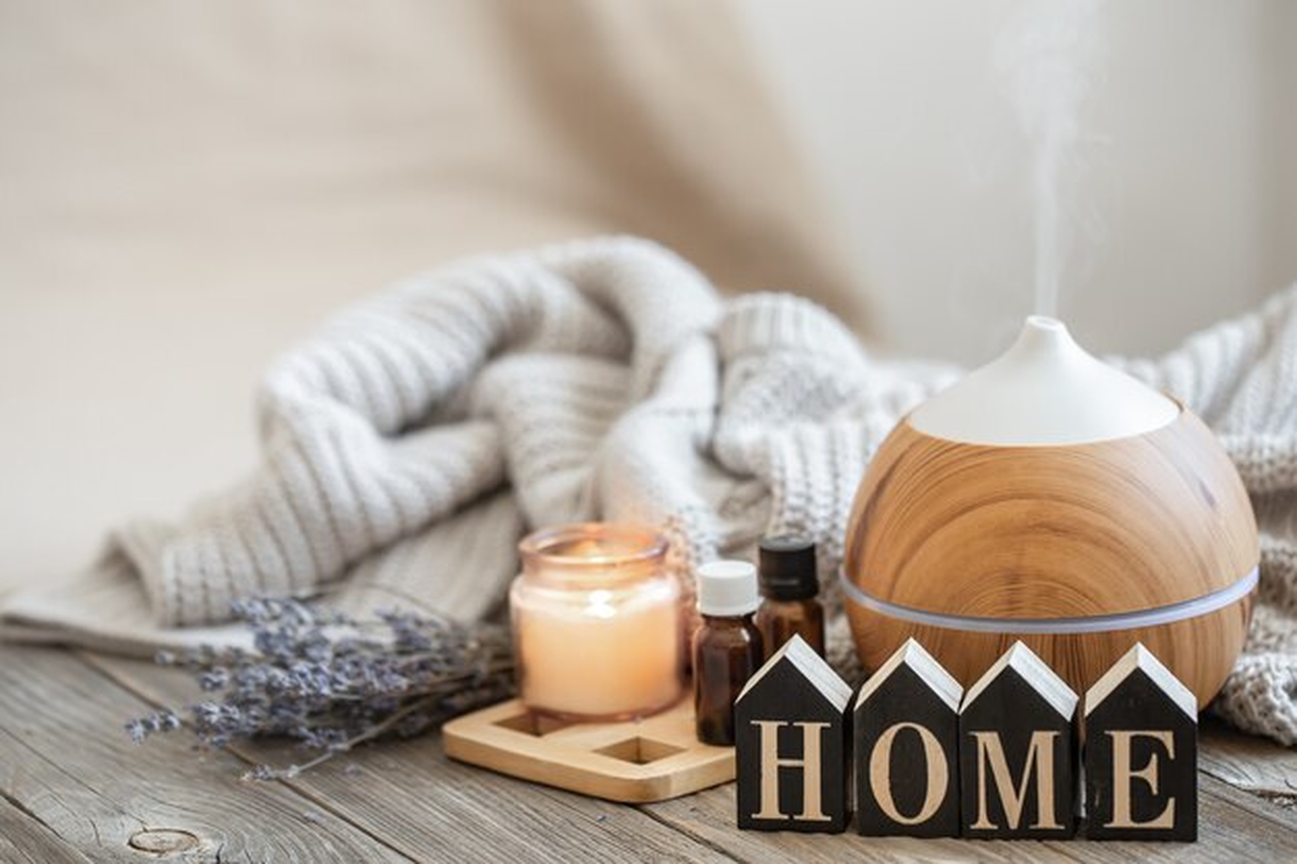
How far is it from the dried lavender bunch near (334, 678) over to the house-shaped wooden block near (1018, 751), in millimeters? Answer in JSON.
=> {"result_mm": 289}
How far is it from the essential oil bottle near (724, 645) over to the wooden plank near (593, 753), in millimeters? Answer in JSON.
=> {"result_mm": 66}
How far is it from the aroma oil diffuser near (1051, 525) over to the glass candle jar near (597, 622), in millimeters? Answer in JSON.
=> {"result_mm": 197}
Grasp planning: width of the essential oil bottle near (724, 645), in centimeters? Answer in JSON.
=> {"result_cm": 2.7}
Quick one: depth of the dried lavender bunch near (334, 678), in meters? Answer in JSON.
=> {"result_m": 1.171}
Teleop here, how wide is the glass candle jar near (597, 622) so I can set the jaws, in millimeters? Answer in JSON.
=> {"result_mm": 66}
